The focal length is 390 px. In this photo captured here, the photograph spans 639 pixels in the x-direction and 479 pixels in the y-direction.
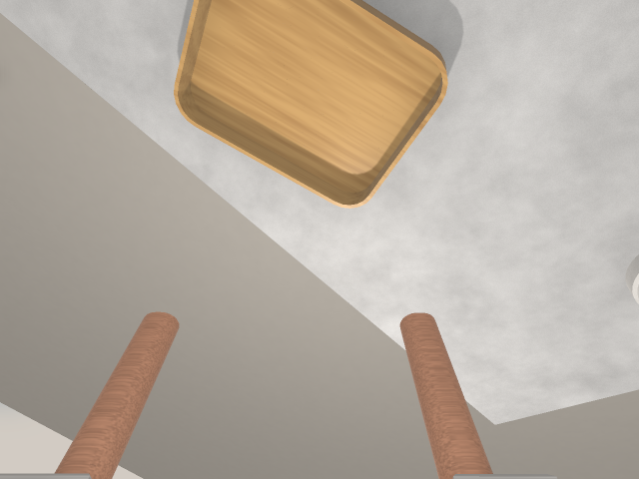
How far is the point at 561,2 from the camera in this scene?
272 millimetres

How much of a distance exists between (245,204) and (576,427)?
223.4 centimetres

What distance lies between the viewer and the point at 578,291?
415 millimetres

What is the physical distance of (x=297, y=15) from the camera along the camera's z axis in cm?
31.1

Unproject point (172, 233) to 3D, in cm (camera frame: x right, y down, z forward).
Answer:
(-65.5, -2.9, 171.6)

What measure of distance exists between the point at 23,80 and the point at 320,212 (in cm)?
156.3

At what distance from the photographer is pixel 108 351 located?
2.50 meters

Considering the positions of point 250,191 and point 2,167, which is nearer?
point 250,191

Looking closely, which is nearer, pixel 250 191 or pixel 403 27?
pixel 403 27

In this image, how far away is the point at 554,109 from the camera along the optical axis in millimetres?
314

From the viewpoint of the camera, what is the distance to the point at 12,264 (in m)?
2.14

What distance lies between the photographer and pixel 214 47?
340 mm

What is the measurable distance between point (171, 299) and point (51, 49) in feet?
5.86

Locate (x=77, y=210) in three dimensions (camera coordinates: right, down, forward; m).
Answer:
(-1.104, -0.134, 1.760)

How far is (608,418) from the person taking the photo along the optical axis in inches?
71.89

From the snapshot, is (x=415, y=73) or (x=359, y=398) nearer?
(x=415, y=73)

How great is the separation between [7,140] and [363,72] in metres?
1.86
